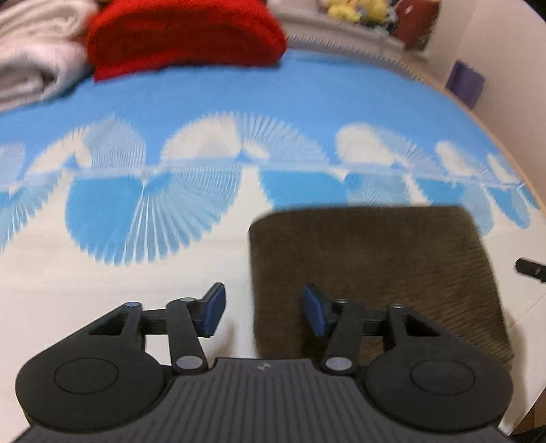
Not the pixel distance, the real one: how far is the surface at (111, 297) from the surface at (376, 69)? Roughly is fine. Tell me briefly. Somewhere around 1165 millimetres.
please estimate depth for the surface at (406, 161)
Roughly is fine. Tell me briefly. I'd estimate 449 millimetres.
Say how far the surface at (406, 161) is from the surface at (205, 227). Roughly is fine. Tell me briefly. approx 412 millimetres
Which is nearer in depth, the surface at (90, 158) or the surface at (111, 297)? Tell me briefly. Going with the surface at (111, 297).
